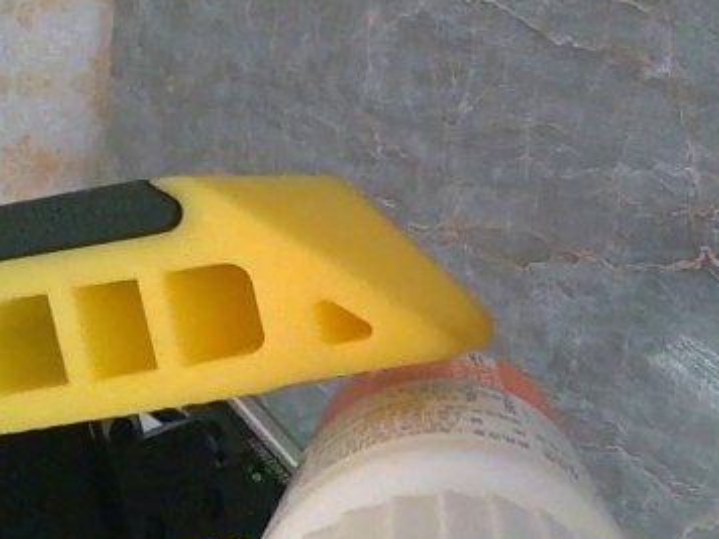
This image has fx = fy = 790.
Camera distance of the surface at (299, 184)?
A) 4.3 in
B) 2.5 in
A)
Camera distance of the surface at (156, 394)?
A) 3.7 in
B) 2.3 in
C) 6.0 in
A)
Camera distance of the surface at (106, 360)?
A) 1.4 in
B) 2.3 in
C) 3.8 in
C)
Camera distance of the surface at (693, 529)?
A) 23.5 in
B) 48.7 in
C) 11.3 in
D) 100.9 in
C)
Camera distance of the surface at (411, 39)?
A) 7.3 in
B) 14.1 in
B)
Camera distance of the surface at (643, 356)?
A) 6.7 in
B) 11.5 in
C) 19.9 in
B)
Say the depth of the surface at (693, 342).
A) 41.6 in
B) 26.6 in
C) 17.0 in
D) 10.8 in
D)
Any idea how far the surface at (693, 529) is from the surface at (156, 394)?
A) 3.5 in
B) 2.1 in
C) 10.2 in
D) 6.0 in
C)
